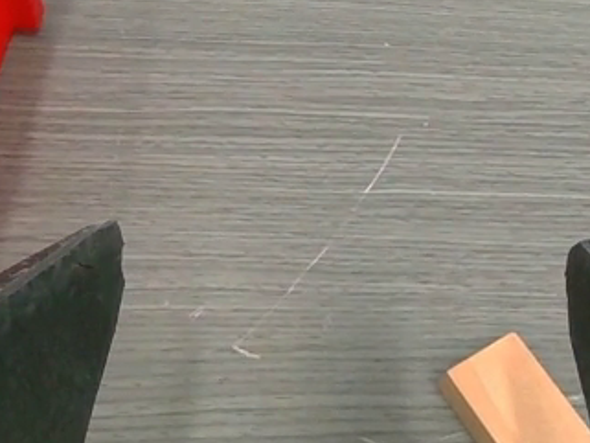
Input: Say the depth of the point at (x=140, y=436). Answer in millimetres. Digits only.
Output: 223
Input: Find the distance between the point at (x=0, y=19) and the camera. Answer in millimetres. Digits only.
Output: 272
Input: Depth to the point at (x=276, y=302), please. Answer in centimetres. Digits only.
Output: 24.5
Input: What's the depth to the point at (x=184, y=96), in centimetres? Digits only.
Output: 28.3
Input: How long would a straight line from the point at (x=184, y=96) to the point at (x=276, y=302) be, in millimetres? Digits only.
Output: 85
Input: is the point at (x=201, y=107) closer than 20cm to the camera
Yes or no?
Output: No
